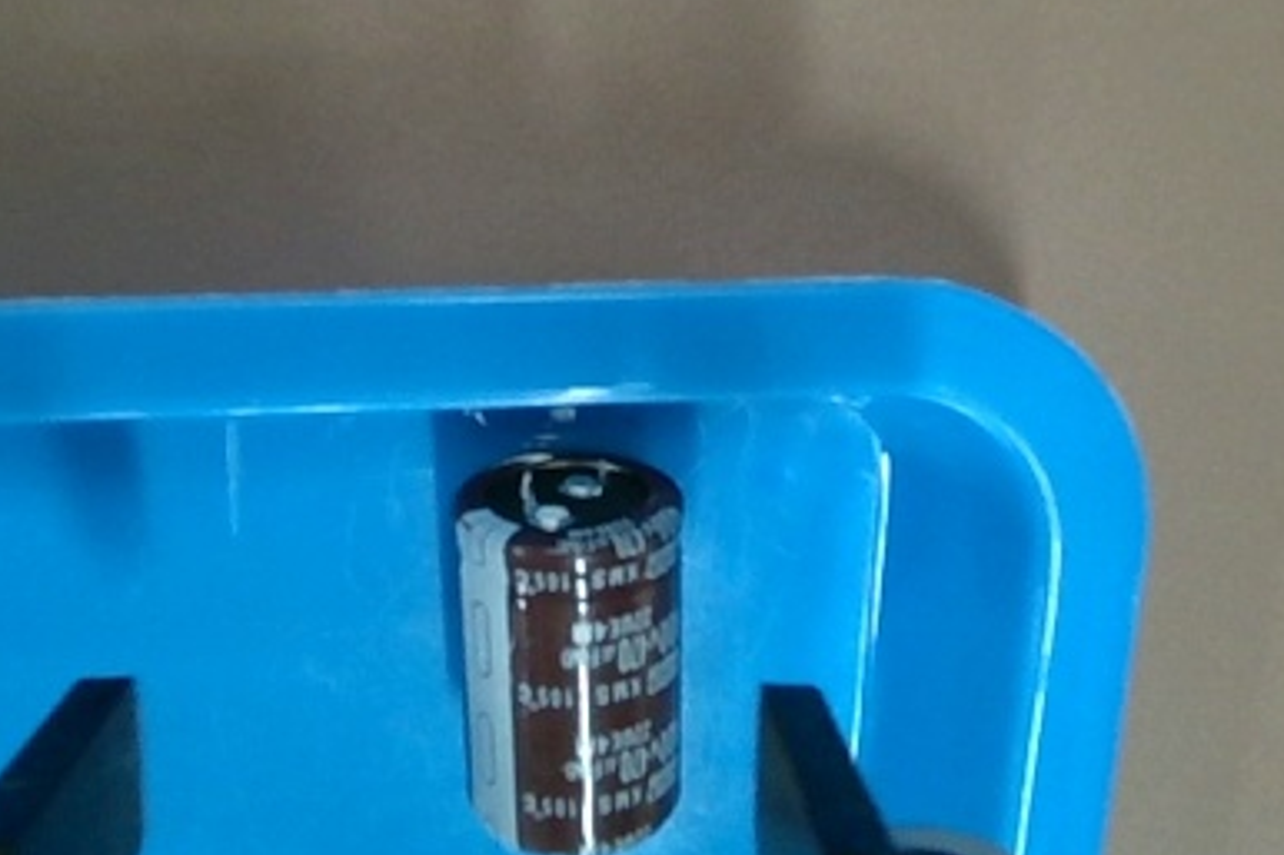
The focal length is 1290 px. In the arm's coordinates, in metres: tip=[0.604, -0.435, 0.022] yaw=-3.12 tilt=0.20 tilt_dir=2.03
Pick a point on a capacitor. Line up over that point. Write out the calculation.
Capacitor: pixel (583, 647)
Going straight down, the gripper lands at: (439, 663)
Error right in the picture ≈ 0.018 m
Error up in the picture ≈ 0.018 m
Picture right, in the arm's axes = (cos(yaw), sin(yaw)) = (cos(-3.12), sin(-3.12)) = (-1.000, -0.022)
Picture up, in the arm's axes = (-sin(yaw), cos(yaw)) = (0.022, -1.000)
Move = error right × picture right + error up × picture up = 0.018 × (-1.000, -0.022) + 0.018 × (0.022, -1.000) = (-0.018, -0.018) m
Goal = tip + move = (0.604, -0.435) + (-0.018, -0.018) = (0.586, -0.453) m
Length of the move = √((-0.018)² + (-0.018)²) = 0.025 m
Lined up to begin with (within 0.02 m)? 0.025 ≥ 0.02, so no
